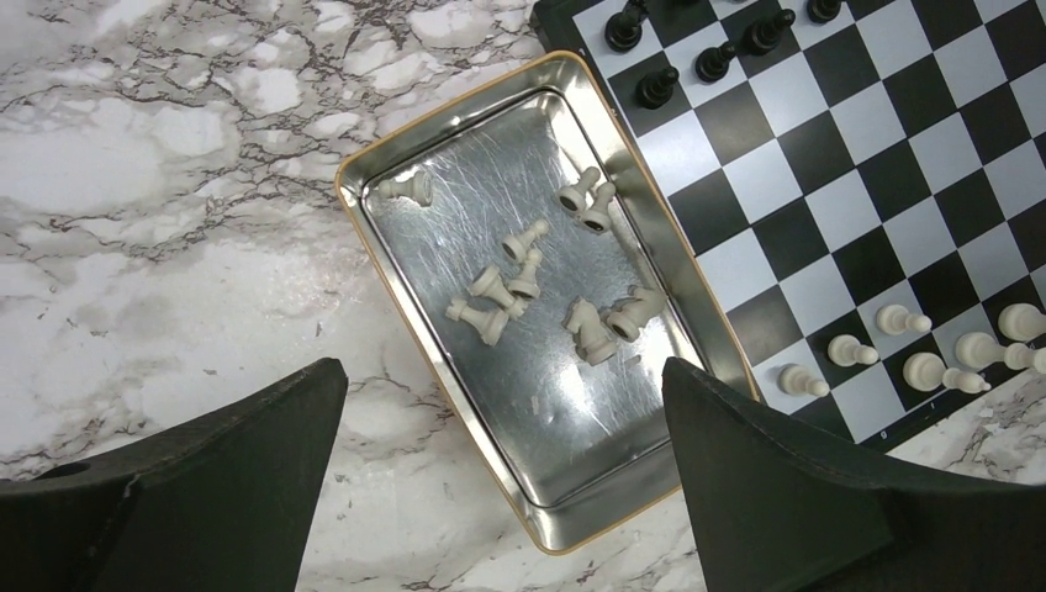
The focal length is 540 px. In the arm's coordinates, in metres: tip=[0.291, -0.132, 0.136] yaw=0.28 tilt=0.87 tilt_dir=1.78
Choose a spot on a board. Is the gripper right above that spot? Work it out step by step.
Board: at (848, 169)
Going straight down, the gripper lands at: (491, 341)
Offset right in the picture ≈ 0.178 m
Offset up in the picture ≈ 0.085 m
Picture right, in the arm's axes = (cos(yaw), sin(yaw)) = (cos(0.28), sin(0.28)) = (0.961, 0.276)
Picture up, in the arm's axes = (-sin(yaw), cos(yaw)) = (-0.276, 0.961)
Move = offset right · picture right + offset up · picture up = 0.178 · (0.961, 0.276) + 0.085 · (-0.276, 0.961) = (0.148, 0.131) m
Goal = tip + move = (0.291, -0.132) + (0.148, 0.131) = (0.439, -0.001) m
Length of the move = √(0.148² + 0.131²) = 0.198 m
Lined up (within 0.02 m)? 0.198 ≥ 0.02, so no
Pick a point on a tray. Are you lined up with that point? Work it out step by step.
Tray: at (564, 416)
Going straight down, the gripper lands at: (491, 341)
Offset right in the picture ≈ 0.037 m
Offset up in the picture ≈ -0.039 m
Picture right, in the arm's axes = (cos(yaw), sin(yaw)) = (cos(0.28), sin(0.28)) = (0.961, 0.276)
Picture up, in the arm's axes = (-sin(yaw), cos(yaw)) = (-0.276, 0.961)
Move = offset right · picture right + offset up · picture up = 0.037 · (0.961, 0.276) + (-0.039) · (-0.276, 0.961) = (0.046, -0.027) m
Goal = tip + move = (0.291, -0.132) + (0.046, -0.027) = (0.337, -0.159) m
Length of the move = √(0.046² + (-0.027)²) = 0.053 m
Lined up (within 0.02 m)? 0.053 ≥ 0.02, so no
